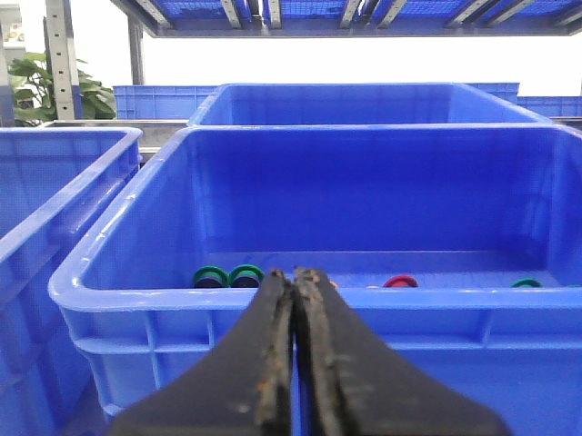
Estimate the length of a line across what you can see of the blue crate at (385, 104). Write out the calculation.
Physical size ≈ 43.0 cm
Opposite edges: (201, 105), (508, 103)
Size in pixels = sqrt((508 - 201)^2 + (105 - 103)^2) = 307 px
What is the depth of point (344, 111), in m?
0.816
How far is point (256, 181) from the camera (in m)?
0.515
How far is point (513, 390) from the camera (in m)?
0.237
